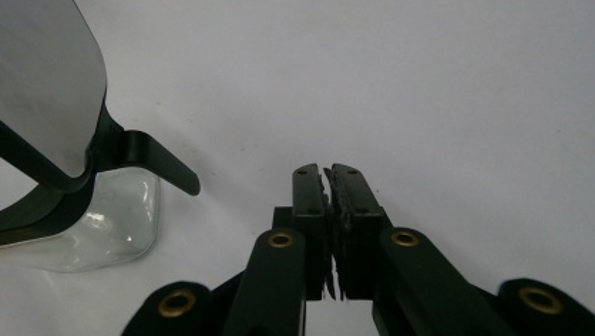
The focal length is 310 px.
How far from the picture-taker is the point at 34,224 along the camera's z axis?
124 millimetres

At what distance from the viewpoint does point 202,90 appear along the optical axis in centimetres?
25.6

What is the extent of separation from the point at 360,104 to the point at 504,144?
0.329 feet

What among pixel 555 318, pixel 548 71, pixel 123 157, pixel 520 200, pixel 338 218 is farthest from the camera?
pixel 548 71

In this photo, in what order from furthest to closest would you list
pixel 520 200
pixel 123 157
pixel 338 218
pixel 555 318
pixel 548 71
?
pixel 548 71
pixel 520 200
pixel 123 157
pixel 338 218
pixel 555 318

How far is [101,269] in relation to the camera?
19.8 centimetres

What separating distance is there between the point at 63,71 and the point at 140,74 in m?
0.181

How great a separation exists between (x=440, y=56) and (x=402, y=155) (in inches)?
3.86

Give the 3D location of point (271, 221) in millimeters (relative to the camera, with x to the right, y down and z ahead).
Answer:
(-17, 34, 199)

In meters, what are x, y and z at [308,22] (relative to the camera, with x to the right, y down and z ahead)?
(0.010, -0.132, 0.278)

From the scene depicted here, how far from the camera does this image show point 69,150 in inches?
4.20

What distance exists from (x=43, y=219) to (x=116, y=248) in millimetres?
83

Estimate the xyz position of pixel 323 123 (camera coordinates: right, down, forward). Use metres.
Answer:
(0.019, -0.033, 0.228)

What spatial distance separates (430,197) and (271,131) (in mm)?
119

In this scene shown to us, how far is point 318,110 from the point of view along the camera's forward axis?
0.234 meters

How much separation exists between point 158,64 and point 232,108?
9.2 centimetres

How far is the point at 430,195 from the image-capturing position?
195 millimetres

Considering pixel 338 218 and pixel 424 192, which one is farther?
pixel 424 192

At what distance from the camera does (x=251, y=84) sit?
0.252 metres

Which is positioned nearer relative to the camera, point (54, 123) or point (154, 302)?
point (154, 302)

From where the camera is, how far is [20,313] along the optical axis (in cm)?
19.2

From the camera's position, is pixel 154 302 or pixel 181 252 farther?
pixel 181 252

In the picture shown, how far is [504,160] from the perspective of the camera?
201 mm
